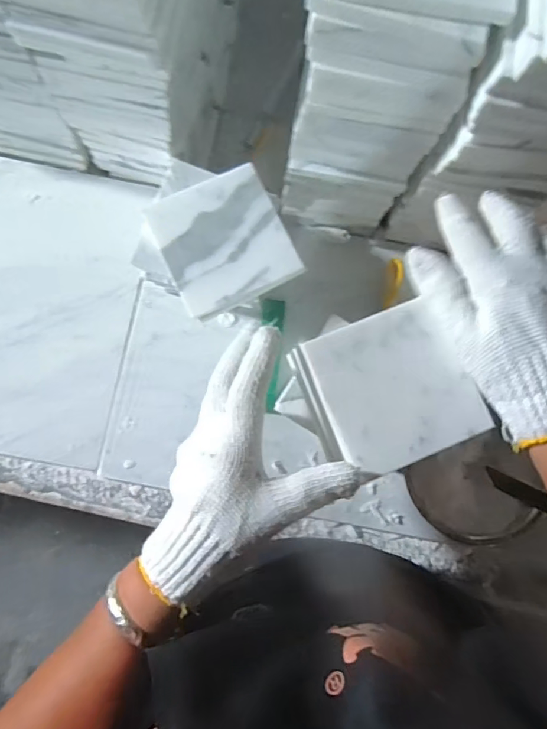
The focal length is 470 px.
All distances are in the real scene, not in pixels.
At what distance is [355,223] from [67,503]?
416 millimetres

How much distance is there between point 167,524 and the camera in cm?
30.5

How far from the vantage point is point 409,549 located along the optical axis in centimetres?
49.1

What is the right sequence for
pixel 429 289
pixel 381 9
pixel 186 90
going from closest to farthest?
pixel 381 9 < pixel 429 289 < pixel 186 90

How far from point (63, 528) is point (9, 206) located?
0.951 metres

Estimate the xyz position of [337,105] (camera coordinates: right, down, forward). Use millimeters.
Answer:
(43, -176, 321)

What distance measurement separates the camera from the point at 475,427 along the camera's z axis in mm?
317

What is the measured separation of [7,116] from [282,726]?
1.682ft

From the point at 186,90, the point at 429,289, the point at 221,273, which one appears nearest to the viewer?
the point at 429,289

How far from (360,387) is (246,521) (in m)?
0.114

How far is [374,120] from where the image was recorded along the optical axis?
1.074 ft

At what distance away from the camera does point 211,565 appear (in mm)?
285

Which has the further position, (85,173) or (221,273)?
(85,173)

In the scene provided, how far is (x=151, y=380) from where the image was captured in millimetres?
492

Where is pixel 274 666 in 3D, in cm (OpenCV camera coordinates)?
(0.0, 15.3, 23.9)

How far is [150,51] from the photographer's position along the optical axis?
324 mm

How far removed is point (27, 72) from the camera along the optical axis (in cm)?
36.6

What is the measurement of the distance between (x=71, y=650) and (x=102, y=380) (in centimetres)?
25.9

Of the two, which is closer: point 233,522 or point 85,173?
point 233,522

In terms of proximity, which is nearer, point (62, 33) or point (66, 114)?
point (62, 33)

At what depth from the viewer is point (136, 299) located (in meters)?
0.498

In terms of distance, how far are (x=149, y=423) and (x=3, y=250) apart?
236mm

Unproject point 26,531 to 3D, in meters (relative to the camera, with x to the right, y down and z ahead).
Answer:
(-0.618, 0.417, 1.180)
